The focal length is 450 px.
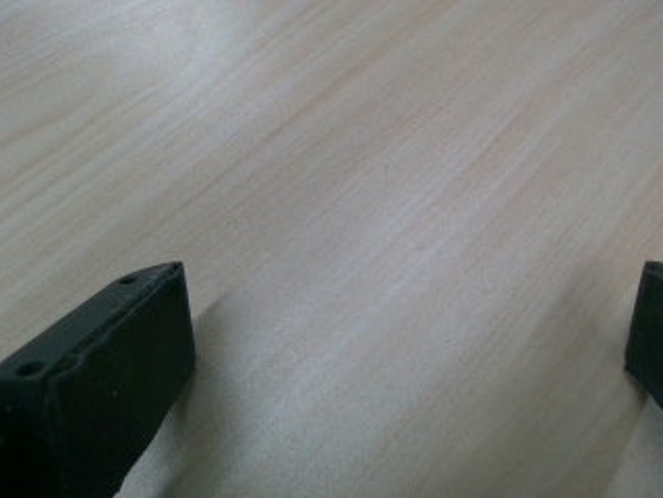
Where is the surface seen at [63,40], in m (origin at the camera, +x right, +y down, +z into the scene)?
(-0.089, -0.069, 0.154)

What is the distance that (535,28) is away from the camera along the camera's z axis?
0.468 ft

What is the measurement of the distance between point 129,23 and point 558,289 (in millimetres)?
159

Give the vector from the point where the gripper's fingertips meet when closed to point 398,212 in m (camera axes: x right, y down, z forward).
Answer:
(-0.001, -0.016, 0.005)

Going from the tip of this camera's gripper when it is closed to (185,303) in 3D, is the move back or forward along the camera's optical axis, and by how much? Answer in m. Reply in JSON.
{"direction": "back", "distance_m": 0.025}

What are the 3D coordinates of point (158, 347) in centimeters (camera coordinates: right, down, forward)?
(-2.9, 1.7, 7.7)

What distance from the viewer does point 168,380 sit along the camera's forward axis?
0.081 m

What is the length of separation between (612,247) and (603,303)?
1.6 cm

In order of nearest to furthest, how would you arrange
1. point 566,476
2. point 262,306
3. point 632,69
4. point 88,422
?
point 88,422 → point 566,476 → point 262,306 → point 632,69

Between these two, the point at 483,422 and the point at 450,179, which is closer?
the point at 483,422

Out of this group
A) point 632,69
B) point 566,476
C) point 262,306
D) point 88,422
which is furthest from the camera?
point 632,69

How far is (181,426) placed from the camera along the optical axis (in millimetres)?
98

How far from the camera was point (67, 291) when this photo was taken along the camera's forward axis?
0.373 ft

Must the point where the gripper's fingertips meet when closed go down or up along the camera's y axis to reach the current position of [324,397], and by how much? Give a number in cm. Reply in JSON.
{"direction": "down", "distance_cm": 2.6}

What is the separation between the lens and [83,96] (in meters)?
0.142

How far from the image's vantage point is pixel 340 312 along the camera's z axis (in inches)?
4.18

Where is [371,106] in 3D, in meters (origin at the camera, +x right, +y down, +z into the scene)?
(0.012, -0.042, 0.133)

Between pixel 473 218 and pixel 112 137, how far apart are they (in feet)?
0.344

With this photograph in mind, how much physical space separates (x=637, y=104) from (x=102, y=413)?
15.2 centimetres

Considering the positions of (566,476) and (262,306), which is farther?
(262,306)

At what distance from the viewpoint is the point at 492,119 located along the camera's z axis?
128 millimetres

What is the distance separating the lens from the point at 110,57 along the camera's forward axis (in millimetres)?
149

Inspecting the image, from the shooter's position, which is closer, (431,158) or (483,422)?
(483,422)

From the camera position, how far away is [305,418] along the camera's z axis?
96 millimetres

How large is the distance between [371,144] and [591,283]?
0.223 feet

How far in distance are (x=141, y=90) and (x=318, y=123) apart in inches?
2.24

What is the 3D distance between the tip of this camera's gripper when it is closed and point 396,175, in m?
0.029
